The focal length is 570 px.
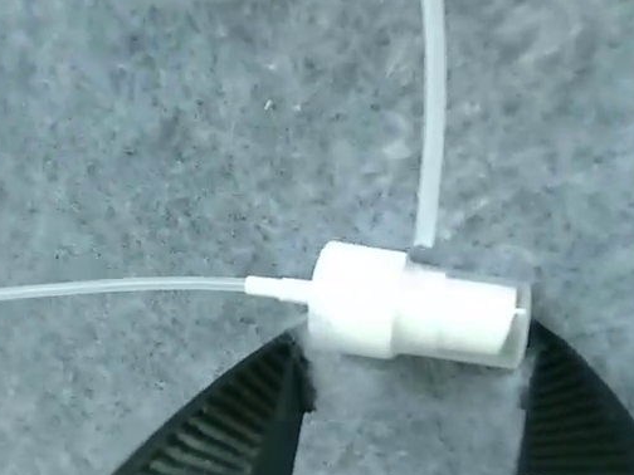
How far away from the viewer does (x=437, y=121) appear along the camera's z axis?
10.3 cm

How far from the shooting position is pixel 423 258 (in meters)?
0.113

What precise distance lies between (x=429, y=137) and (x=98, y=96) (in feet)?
0.246

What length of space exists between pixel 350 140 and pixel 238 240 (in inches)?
1.44

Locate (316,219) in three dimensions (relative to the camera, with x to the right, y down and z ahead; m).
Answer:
(0.000, -0.004, 0.120)

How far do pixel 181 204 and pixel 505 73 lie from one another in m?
0.075

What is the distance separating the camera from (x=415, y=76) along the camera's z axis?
0.333 feet

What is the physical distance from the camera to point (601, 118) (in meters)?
0.092

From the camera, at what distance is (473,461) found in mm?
125

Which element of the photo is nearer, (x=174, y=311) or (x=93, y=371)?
(x=174, y=311)

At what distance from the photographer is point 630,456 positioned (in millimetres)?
81

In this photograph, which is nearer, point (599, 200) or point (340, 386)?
point (599, 200)

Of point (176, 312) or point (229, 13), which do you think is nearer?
point (229, 13)

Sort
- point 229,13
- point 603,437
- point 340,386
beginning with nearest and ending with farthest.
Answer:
point 603,437 → point 229,13 → point 340,386

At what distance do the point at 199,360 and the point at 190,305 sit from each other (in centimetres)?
1.6

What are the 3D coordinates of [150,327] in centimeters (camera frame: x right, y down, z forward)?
(-4.4, 2.4, 15.1)

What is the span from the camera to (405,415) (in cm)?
12.8

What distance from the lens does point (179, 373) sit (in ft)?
0.501

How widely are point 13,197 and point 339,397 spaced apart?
99 millimetres

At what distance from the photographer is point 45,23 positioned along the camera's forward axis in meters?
0.129

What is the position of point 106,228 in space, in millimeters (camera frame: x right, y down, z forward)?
(-52, -2, 144)

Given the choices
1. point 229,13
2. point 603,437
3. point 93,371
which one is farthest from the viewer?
point 93,371

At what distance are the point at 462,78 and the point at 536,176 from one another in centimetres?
2.2
